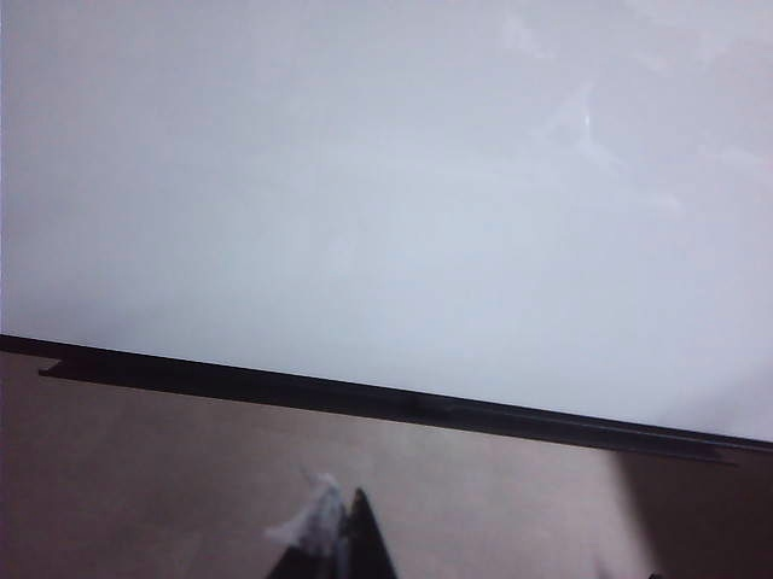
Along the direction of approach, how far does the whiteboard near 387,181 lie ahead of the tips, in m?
0.323

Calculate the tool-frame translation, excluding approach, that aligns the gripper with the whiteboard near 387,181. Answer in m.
left: 0.001 and down: 0.044

